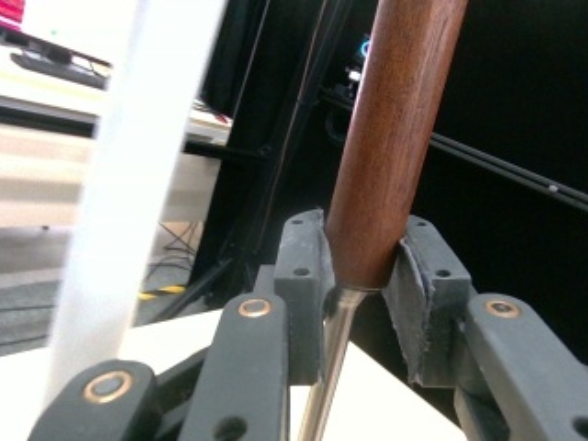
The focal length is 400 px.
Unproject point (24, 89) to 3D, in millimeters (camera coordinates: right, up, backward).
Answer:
(-747, 366, -1149)

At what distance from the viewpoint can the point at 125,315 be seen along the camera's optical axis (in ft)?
0.362

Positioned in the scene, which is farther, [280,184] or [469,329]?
[280,184]

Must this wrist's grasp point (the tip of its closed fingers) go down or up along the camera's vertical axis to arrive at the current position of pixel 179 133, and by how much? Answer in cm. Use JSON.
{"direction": "up", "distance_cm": 2.8}

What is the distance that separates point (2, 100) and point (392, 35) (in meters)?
1.080

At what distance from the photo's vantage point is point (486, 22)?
1.072 meters

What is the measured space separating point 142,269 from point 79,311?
1.8 cm

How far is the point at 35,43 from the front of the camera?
137.5cm

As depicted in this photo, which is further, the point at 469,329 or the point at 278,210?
the point at 278,210

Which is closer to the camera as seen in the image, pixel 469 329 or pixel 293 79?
pixel 469 329

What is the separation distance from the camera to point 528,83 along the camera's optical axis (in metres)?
1.014

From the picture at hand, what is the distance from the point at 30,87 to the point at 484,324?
139.6 centimetres

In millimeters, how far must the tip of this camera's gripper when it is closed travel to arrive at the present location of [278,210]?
1452

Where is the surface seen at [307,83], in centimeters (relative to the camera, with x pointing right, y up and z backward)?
(4.8, 46.3, -134.7)

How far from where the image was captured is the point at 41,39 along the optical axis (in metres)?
1.367

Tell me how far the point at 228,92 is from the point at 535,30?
4.374 ft

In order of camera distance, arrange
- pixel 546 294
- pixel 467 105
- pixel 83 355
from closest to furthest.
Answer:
pixel 83 355, pixel 546 294, pixel 467 105

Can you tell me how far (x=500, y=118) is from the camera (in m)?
1.060

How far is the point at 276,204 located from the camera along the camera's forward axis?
156.1cm

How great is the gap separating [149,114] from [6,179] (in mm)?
1474

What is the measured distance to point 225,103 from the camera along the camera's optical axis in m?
1.954

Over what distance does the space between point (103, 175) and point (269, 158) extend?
139.8 cm

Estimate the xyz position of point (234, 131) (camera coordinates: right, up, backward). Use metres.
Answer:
(-0.194, 0.293, -1.327)

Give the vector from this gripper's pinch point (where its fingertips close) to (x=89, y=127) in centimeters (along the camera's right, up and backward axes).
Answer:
(-50.3, 22.9, -86.4)

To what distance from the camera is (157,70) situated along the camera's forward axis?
86 mm

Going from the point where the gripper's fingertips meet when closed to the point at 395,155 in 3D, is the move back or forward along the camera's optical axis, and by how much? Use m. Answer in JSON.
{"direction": "back", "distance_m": 0.026}

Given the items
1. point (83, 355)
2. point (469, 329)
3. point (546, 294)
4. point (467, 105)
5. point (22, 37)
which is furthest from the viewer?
point (22, 37)
